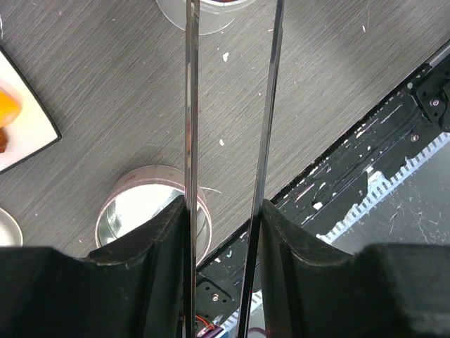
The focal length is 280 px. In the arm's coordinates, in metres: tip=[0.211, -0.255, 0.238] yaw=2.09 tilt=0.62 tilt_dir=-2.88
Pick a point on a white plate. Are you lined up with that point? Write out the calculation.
White plate: pixel (33, 130)
Where the gripper would land if lowered straight down: (192, 135)
Error right in the picture ≈ -0.179 m
Error up in the picture ≈ 0.013 m
Picture right, in the arm's axes = (cos(yaw), sin(yaw)) = (cos(2.09), sin(2.09)) = (-0.496, 0.868)
Picture up, in the arm's axes = (-sin(yaw), cos(yaw)) = (-0.868, -0.496)
Move = error right × picture right + error up × picture up = -0.179 × (-0.496, 0.868) + 0.013 × (-0.868, -0.496) = (0.077, -0.162) m
Goal = tip + move = (0.211, -0.255) + (0.077, -0.162) = (0.288, -0.417) m
Distance to move = √(0.077² + (-0.162)²) = 0.179 m
Lined up (within 0.02 m)? 0.179 ≥ 0.02, so no
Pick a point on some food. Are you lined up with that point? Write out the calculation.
Food: pixel (11, 107)
Where the gripper would land if lowered straight down: (192, 135)
Error right in the picture ≈ -0.191 m
Error up in the picture ≈ 0.039 m
Picture right, in the arm's axes = (cos(yaw), sin(yaw)) = (cos(2.09), sin(2.09)) = (-0.496, 0.868)
Picture up, in the arm's axes = (-sin(yaw), cos(yaw)) = (-0.868, -0.496)
Move = error right × picture right + error up × picture up = -0.191 × (-0.496, 0.868) + 0.039 × (-0.868, -0.496) = (0.061, -0.185) m
Goal = tip + move = (0.211, -0.255) + (0.061, -0.185) = (0.272, -0.440) m
Distance to move = √(0.061² + (-0.185)²) = 0.195 m
Lined up (within 0.02 m)? 0.195 ≥ 0.02, so no
